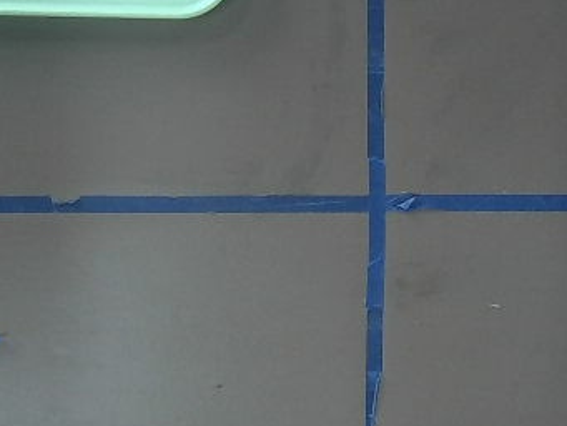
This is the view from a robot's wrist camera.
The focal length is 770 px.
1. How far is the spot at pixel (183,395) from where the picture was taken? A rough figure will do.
18 in
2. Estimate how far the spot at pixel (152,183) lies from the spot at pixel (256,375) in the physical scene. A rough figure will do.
5 in
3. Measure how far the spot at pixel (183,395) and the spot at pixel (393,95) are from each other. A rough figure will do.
9 in
